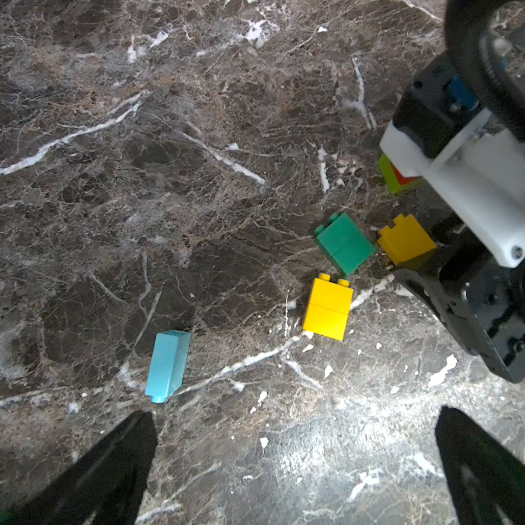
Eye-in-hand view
Looking at the image, is the pale blue brick situated on the gripper's left or right?
=> left
Moving forward 60 mm along where it's aimed, does the hand stay short of the pale blue brick? Return a boolean.
=> true
